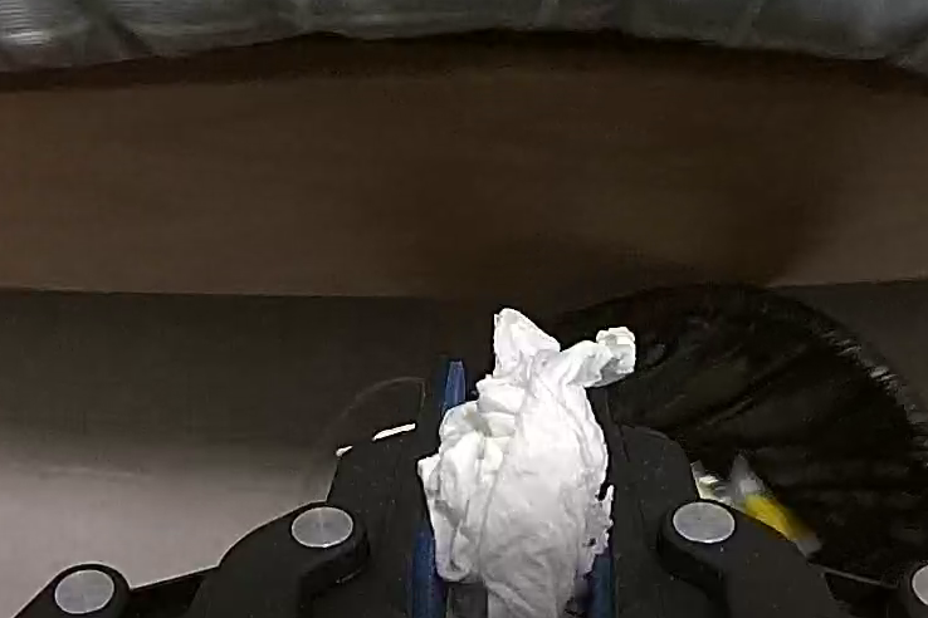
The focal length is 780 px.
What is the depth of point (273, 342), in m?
0.578
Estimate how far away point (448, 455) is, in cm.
8.8
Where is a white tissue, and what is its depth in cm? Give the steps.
Pixel: (517, 494)
Edge pixels: (422, 482), (609, 513)
Apparent span = sqrt((609 - 422)**2 + (513 - 482)**2) = 190 px
Real span ~ 2.2 cm
Distance = focal length * real span / apparent span = 780 * 2.2 / 190 = 9.0 cm
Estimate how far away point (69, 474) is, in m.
0.511
